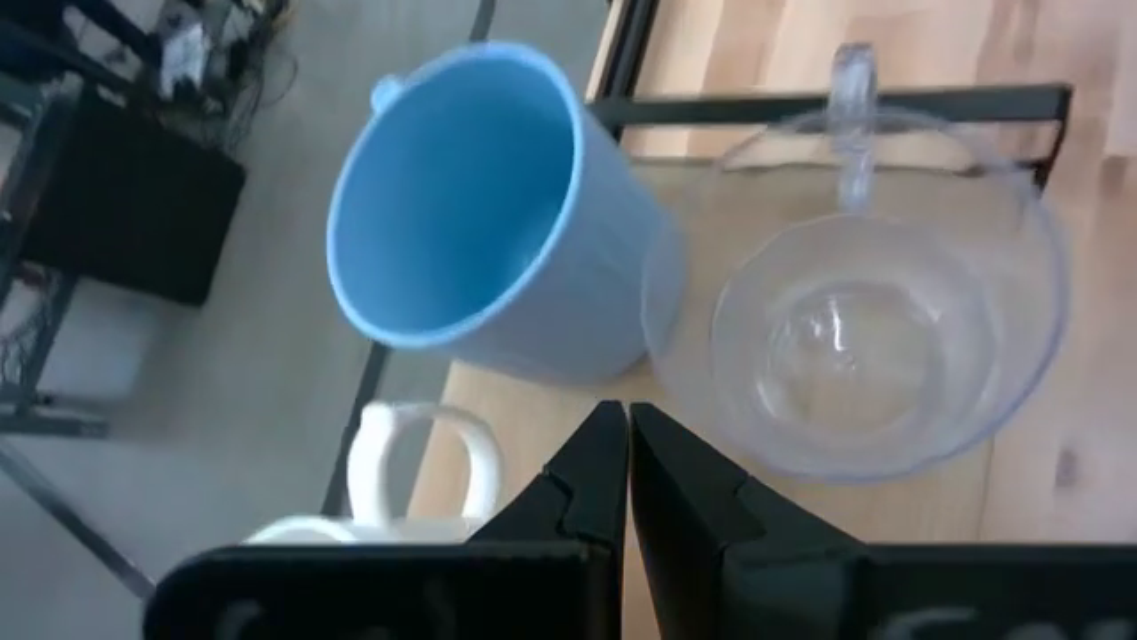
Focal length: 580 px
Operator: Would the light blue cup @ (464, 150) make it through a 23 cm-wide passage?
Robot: yes
